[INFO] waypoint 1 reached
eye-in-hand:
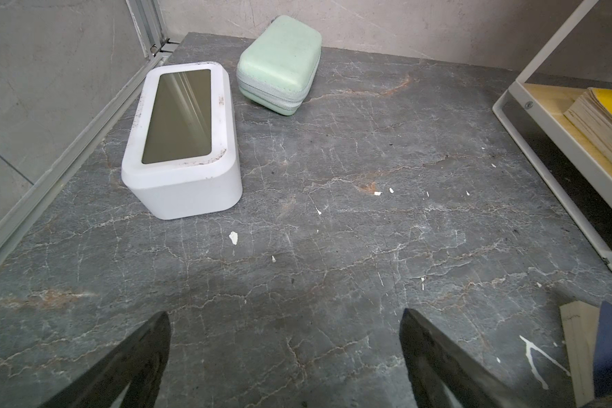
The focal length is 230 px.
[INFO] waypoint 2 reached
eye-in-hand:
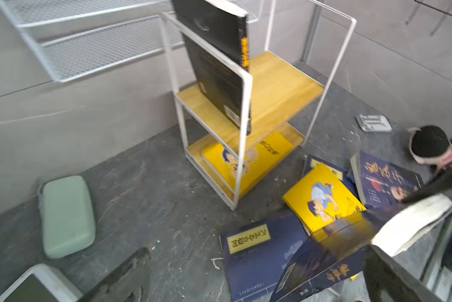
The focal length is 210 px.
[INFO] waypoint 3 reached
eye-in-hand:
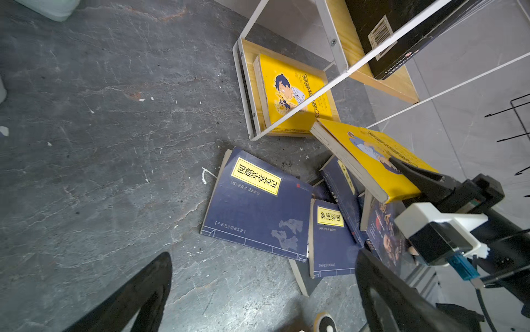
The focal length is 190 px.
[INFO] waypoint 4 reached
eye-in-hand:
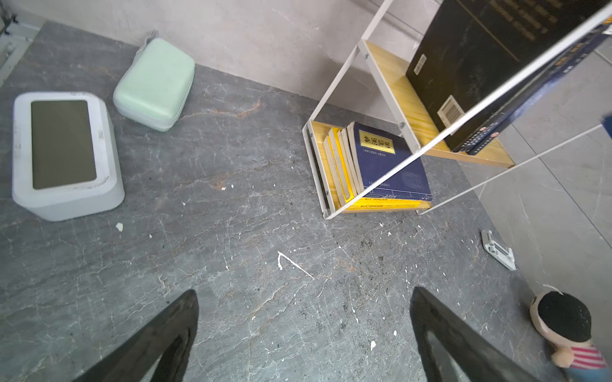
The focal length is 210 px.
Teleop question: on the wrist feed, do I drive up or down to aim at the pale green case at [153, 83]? Up
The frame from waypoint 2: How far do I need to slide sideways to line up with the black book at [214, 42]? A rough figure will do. 5 cm left
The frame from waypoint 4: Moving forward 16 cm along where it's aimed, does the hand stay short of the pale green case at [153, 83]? Yep
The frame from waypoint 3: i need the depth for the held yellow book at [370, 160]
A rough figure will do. About 24 cm
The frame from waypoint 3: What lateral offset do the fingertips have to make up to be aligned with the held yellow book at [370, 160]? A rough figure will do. 14 cm right
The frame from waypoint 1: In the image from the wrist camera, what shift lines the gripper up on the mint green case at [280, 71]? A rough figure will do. 0 cm left, 9 cm up
